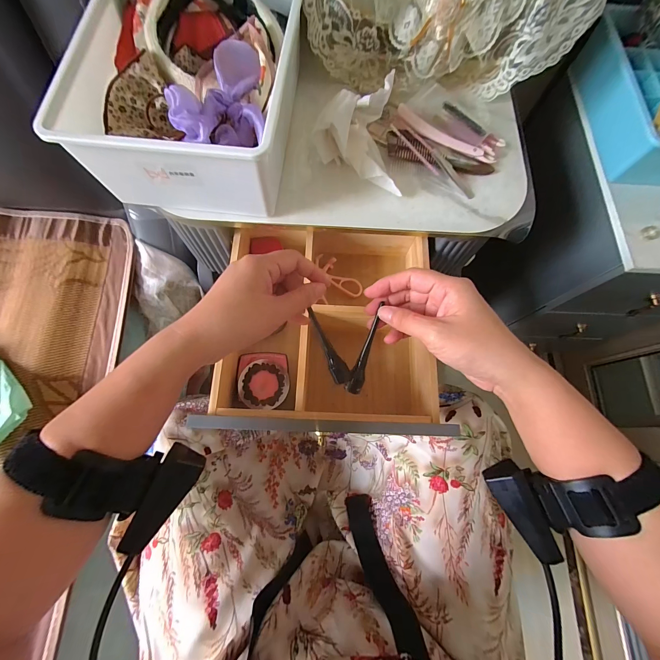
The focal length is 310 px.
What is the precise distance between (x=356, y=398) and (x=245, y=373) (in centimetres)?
15.4

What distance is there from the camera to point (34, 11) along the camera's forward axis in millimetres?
332

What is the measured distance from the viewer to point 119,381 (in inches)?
7.79

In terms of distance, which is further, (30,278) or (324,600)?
(30,278)

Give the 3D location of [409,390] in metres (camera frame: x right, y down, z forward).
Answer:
(0.111, 0.085, 0.431)

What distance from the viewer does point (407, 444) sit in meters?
0.494

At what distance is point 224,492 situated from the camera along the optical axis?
1.418 ft

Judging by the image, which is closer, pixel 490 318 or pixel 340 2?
pixel 490 318

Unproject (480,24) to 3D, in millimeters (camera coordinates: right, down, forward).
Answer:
(184, -373, 376)

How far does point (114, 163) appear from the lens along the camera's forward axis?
30.1 centimetres

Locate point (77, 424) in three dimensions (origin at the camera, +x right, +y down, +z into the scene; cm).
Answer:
(-15.3, 5.8, 18.7)

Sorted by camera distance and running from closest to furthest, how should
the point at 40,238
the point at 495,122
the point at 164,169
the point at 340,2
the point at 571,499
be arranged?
the point at 571,499 < the point at 164,169 < the point at 340,2 < the point at 495,122 < the point at 40,238

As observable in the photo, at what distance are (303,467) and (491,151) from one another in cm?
55.7

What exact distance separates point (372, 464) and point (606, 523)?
35.7 centimetres

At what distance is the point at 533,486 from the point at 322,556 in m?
0.334

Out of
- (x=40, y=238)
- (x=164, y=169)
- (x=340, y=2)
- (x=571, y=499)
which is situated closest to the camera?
(x=571, y=499)

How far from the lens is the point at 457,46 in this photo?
1.286 feet

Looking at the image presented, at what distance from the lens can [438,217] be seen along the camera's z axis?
38.0 centimetres

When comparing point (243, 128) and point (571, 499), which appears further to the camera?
point (243, 128)

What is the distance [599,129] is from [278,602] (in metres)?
0.819

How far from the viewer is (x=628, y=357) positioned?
2.667 feet

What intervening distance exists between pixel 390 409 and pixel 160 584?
362 mm

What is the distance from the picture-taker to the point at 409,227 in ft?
1.231
